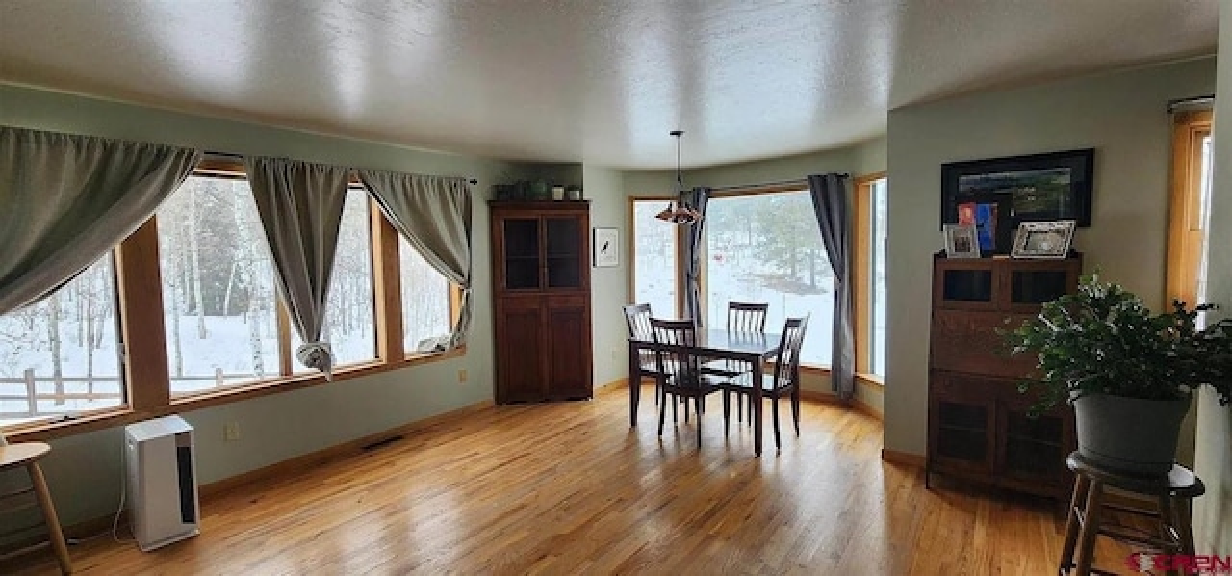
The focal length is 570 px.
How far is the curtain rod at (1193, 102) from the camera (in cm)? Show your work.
Edge pixels: (1166, 106), (1214, 101)
True size ≈ 22.9 cm
Apparent size = sqrt((1214 - 1166)^2 + (106 - 101)^2) = 48 px
Depth = focal length * true size / apparent size = 570 * 22.9 / 48 = 271.9 cm
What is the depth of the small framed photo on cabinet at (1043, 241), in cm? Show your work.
Edge pixels: (1014, 239), (1072, 239)
True size ≈ 30.3 cm
Apparent size = 1072 - 1014 = 58 px
Depth = focal length * true size / apparent size = 570 * 30.3 / 58 = 297.8 cm
